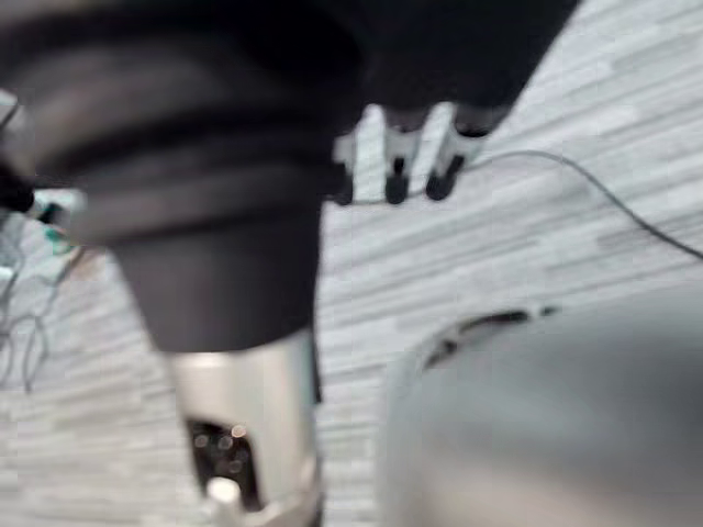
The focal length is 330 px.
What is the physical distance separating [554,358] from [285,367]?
0.333 feet

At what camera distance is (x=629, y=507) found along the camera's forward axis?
0.242 feet

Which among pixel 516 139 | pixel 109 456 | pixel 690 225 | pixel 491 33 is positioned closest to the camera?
pixel 491 33

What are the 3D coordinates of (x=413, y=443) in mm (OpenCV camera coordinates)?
(29, 68, 135)

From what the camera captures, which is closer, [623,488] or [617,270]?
[623,488]

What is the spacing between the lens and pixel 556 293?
0.56m

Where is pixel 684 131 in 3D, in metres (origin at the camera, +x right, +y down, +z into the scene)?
(0.551, -0.234, 0.519)

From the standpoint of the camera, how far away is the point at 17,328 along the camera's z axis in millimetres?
1380

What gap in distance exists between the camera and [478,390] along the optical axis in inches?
4.74

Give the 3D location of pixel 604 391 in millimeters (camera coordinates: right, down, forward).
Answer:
(75, 33, 94)

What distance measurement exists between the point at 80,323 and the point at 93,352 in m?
0.16

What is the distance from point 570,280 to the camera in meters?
0.55

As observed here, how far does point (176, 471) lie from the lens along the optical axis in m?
0.81

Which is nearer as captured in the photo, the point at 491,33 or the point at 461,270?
the point at 491,33

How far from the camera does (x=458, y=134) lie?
0.12 meters

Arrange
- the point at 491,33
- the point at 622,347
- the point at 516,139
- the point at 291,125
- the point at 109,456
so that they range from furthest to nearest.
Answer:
1. the point at 109,456
2. the point at 516,139
3. the point at 622,347
4. the point at 491,33
5. the point at 291,125

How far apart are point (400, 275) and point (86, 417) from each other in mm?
1053

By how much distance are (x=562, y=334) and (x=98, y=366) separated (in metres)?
1.27

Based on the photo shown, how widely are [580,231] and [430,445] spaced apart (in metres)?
0.59

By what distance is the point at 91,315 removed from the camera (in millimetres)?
1118

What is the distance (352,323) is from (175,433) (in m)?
0.55

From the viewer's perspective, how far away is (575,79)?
613 mm

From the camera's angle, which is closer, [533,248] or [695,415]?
[695,415]
